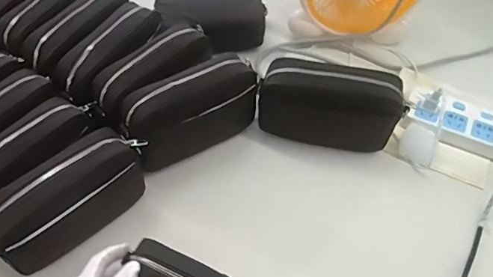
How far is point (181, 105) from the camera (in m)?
0.573
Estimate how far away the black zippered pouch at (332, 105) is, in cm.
62.6
